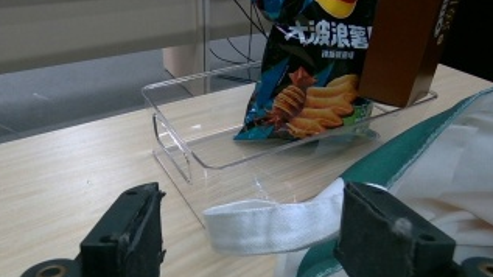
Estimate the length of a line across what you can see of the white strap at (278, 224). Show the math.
True size ≈ 2.4 cm
Endpoints: (274, 203), (285, 252)
Size in the image = sqrt((285 - 274)^2 + (252 - 203)^2) = 50 px
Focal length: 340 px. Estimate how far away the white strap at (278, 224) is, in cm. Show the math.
Distance = focal length * true size / size in the image = 340 * 2.4 / 50 = 16.3 cm
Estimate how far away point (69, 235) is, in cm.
28.9
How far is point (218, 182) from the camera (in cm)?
26.0
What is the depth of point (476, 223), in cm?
28.0
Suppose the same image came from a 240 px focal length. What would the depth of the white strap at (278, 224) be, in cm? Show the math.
Distance = focal length * true size / size in the image = 240 * 2.4 / 50 = 11.5 cm
